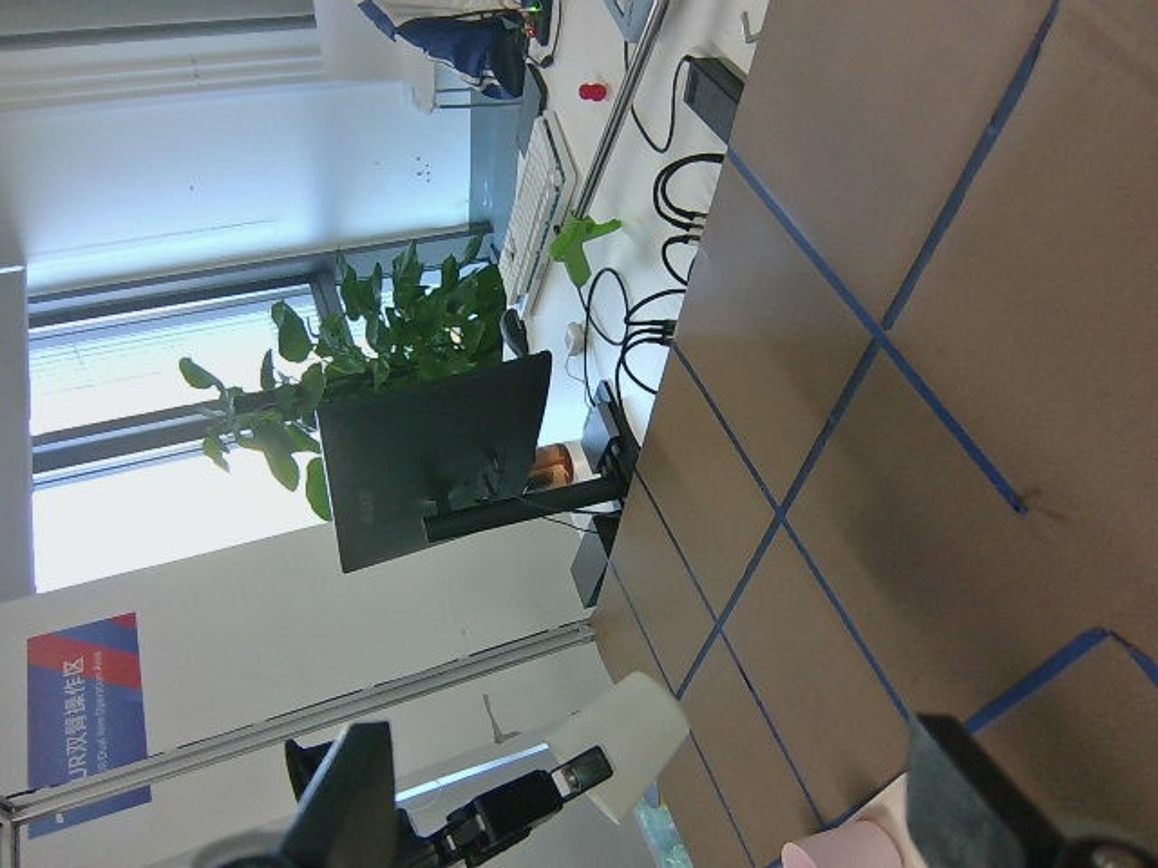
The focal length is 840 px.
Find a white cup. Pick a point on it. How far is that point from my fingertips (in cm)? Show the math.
Where the fingertips would meet: pixel (644, 736), depth: about 16.0 cm
White cup: pixel (858, 836), depth: about 74.5 cm
Ahead = object depth - fingertip depth = 74.5 - 16.0 = 58.5 cm
Right of the fingertips: about 23.3 cm
Down from the fingertips: about 30.0 cm
Distance = sqrt(ahead^2 + right^2 + down^2) = sqrt(58.5^2 + 23.3^2 + 30.0^2) = 69.8 cm
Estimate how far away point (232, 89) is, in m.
3.388
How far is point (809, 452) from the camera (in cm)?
73.7
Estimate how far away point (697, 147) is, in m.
0.921
